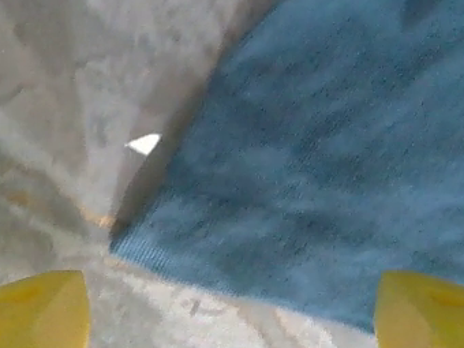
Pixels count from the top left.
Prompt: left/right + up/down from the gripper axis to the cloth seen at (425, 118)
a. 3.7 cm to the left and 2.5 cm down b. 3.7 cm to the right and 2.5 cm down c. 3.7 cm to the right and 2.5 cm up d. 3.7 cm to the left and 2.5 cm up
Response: c

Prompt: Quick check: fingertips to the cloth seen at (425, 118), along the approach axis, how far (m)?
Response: 0.021 m

